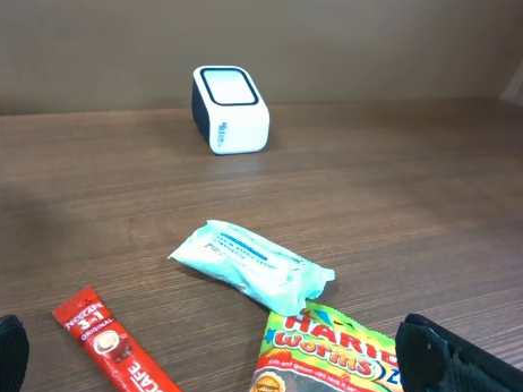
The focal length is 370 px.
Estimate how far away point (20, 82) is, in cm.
53.3
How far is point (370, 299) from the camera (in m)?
0.329
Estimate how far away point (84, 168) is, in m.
0.453
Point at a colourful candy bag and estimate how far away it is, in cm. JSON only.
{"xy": [326, 367], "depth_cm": 24.0}
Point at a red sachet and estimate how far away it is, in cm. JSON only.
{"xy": [138, 377], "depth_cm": 24.0}
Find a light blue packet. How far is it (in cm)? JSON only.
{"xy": [229, 253], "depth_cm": 32.2}
